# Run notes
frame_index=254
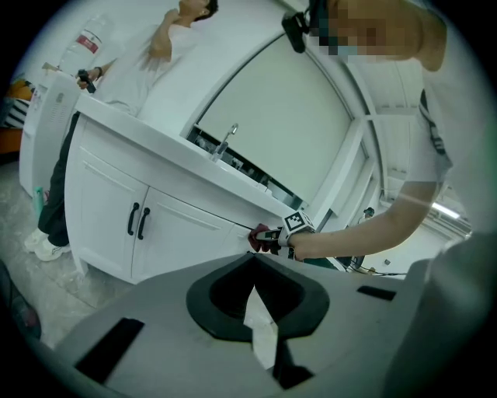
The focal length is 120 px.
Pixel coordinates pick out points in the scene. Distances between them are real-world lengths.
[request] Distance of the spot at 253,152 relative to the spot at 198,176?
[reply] 74.8 cm
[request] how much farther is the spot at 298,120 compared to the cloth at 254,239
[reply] 58.0 cm
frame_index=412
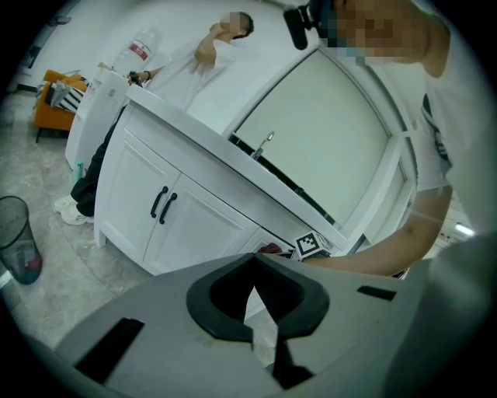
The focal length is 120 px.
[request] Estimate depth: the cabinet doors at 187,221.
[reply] 33.9 cm
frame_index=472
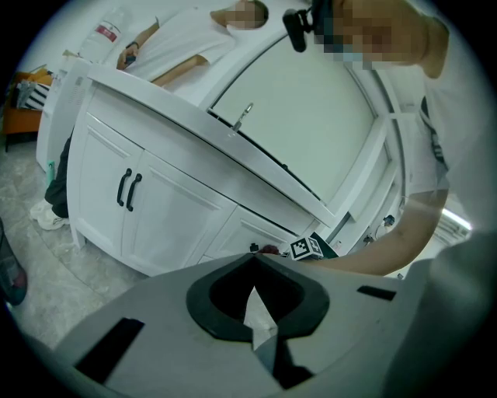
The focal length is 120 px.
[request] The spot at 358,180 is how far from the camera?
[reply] 107.0 cm
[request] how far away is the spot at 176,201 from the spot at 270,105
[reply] 94.5 cm
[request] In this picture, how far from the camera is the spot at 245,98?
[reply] 72.3 cm
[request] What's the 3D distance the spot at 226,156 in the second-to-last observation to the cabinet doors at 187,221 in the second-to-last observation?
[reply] 23.7 cm
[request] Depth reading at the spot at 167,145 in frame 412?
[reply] 28.0 cm
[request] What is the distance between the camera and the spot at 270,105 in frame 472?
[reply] 77.1 cm
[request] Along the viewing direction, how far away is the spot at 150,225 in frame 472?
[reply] 28.6 cm
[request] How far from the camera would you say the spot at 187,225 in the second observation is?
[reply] 34.3 cm
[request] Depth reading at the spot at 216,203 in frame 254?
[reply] 35.1 cm
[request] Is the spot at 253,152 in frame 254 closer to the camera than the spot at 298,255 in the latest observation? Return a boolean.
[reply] false
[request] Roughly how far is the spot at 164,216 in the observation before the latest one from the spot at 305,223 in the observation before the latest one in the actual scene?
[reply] 43.8 cm
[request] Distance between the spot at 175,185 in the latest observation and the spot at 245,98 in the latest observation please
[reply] 85.0 cm
